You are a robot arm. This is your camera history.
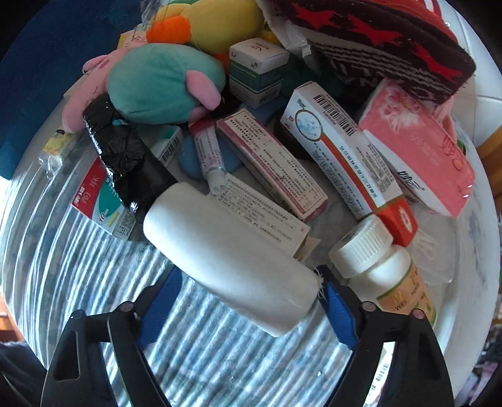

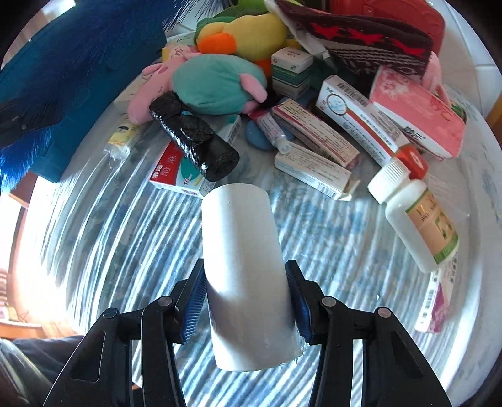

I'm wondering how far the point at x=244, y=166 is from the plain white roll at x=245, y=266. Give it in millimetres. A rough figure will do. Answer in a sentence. It's about 125 mm.
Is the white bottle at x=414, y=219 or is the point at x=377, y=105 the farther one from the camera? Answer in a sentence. I'd go with the point at x=377, y=105.
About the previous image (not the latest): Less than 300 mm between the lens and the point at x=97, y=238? yes
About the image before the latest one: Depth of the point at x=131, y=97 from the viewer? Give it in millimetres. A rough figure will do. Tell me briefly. Close to 106 mm.
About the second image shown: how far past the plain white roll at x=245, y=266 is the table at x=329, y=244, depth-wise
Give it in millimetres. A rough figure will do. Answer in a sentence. The gap is 63 mm.
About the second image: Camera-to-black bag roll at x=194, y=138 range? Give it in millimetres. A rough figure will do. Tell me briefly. About 153 mm.
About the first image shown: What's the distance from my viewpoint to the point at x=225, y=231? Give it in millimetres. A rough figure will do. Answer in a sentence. I'd say 92 mm.
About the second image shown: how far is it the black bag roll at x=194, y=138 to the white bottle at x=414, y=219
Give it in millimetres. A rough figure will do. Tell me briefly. Around 195 mm, point to point.
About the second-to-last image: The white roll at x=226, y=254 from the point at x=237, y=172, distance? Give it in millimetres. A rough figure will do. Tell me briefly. Just about 78 mm.
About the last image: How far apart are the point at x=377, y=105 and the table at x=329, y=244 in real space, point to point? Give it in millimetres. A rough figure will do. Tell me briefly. Around 142 mm.
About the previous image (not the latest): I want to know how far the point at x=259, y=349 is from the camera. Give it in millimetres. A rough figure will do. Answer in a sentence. The camera is 111 mm from the point at x=259, y=349.
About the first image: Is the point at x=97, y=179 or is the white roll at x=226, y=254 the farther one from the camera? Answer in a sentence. The point at x=97, y=179 is more distant.
